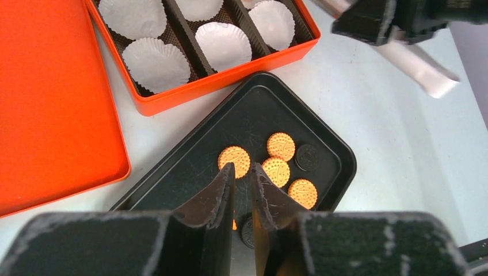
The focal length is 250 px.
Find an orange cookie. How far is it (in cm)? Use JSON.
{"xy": [275, 166], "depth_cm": 37.5}
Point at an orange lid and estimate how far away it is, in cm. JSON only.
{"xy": [63, 154], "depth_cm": 30.8}
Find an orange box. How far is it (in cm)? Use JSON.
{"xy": [155, 103], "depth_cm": 32.2}
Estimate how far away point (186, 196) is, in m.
0.343
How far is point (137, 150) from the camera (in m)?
0.338
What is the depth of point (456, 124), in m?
0.565
